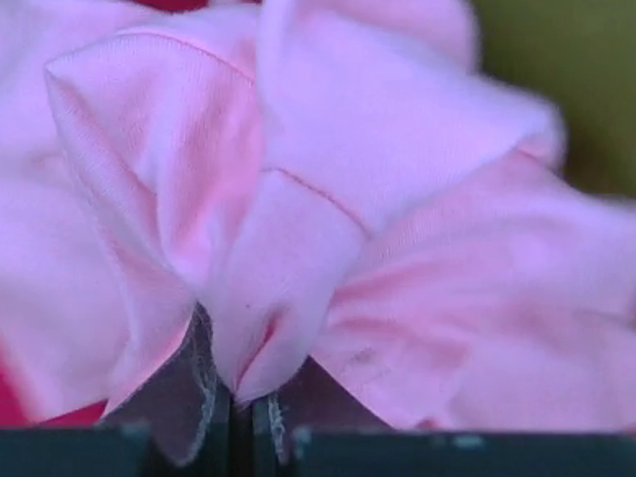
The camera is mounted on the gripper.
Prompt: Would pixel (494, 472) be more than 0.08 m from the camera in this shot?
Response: Nope.

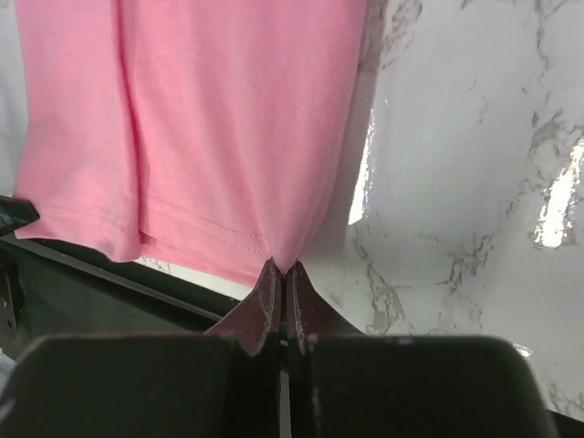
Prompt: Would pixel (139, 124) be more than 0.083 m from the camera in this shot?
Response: Yep.

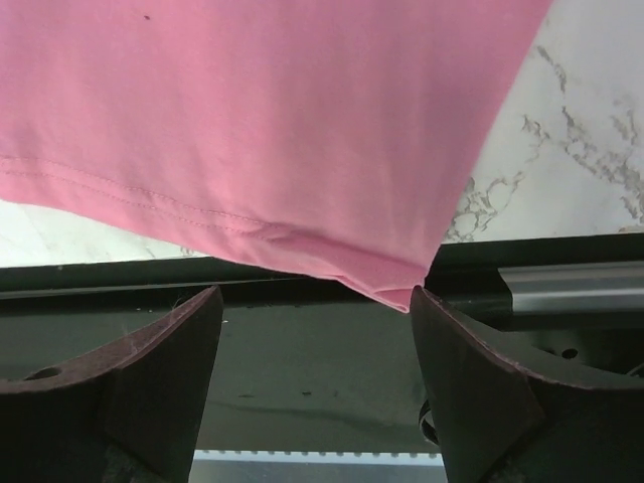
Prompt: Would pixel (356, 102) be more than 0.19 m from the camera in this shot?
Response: Nope.

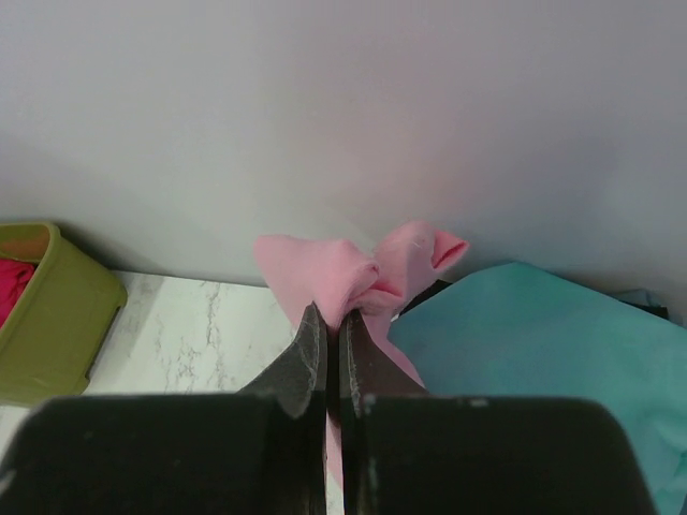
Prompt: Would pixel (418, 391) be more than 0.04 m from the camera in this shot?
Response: Yep.

